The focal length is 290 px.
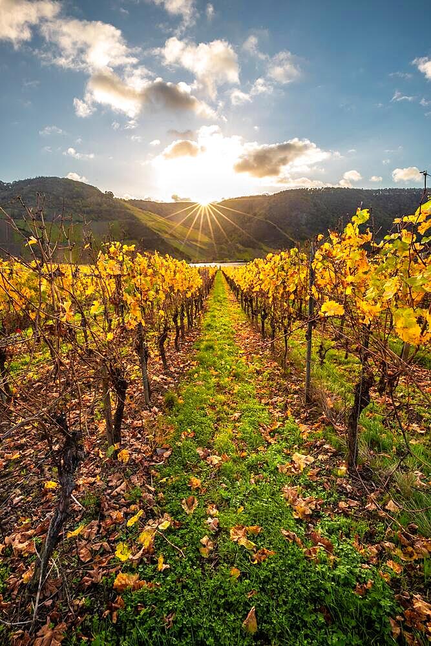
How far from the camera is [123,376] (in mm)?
4547

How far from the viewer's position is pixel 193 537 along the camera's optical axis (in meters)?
3.35

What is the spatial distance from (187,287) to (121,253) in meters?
5.77

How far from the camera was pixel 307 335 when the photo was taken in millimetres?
5984

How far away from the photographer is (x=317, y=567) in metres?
2.88

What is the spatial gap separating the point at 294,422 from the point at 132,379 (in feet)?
13.3

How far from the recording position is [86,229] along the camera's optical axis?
12.8 feet

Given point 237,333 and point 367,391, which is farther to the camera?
point 237,333

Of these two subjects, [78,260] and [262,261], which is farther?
[262,261]

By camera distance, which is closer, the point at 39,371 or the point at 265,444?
the point at 265,444

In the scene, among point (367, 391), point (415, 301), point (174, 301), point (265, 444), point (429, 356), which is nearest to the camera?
point (415, 301)

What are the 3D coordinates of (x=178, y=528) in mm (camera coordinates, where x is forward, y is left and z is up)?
(3461, 445, -2445)

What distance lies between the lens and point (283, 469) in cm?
425

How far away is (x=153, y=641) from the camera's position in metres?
2.49

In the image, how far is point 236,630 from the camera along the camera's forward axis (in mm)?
2520

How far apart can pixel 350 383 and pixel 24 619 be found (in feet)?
20.8

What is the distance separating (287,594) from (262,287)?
797 cm

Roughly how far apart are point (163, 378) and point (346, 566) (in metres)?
5.33

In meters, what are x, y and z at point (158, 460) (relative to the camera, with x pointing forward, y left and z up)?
(4.60, 0.90, -2.18)

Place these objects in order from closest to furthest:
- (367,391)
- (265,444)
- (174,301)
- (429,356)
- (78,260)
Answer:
(78,260) → (367,391) → (265,444) → (429,356) → (174,301)

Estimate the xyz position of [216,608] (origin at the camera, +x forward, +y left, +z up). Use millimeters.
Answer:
(2672, -6, -2622)

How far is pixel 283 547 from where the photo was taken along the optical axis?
314cm

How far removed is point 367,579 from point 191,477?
229 cm
